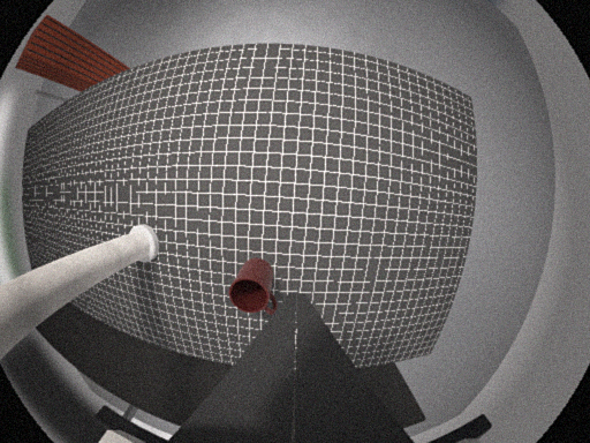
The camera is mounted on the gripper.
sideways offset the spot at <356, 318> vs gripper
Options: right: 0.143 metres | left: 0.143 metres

right: 0.143 metres

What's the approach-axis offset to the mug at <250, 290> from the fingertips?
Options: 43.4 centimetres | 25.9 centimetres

25.9 centimetres

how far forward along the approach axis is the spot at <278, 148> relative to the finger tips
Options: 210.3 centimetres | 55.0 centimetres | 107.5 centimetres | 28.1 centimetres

28.1 centimetres

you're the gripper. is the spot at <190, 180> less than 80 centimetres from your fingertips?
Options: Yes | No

Yes

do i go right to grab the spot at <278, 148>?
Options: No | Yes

No

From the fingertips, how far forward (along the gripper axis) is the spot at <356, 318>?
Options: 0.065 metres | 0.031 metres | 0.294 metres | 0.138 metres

0.294 metres

